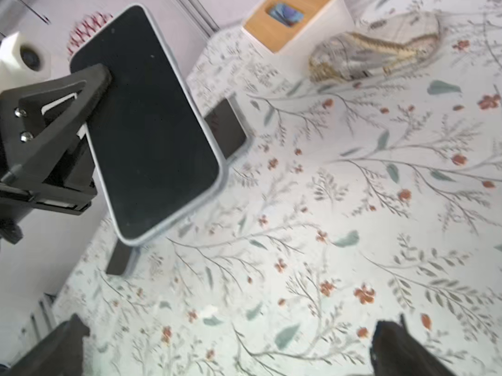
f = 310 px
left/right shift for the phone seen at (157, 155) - left by 1.6 in
